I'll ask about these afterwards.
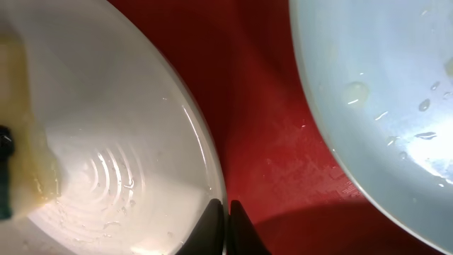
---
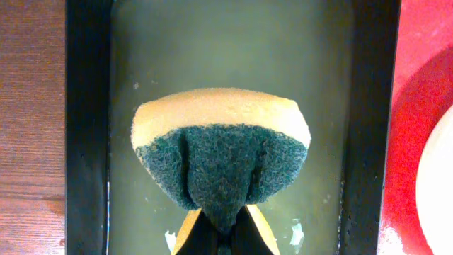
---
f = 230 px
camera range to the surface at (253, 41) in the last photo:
16 cm
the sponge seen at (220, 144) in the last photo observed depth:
7 cm
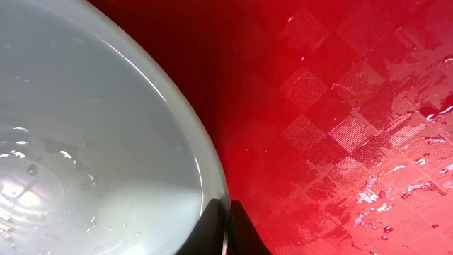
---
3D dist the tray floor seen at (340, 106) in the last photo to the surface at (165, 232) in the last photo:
10 cm
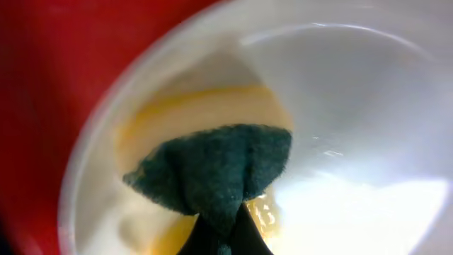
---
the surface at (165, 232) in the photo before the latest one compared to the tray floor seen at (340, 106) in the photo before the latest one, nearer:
The tray floor seen at (340, 106) in the photo before the latest one
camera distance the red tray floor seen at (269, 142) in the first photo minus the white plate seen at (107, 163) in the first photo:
-2 cm
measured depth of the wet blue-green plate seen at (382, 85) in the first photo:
7 cm
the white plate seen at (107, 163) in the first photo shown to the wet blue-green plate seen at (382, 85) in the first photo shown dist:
12 cm
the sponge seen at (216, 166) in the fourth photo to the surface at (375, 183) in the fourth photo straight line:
9 cm
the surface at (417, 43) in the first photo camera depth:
7 cm
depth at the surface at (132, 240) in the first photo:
13 cm
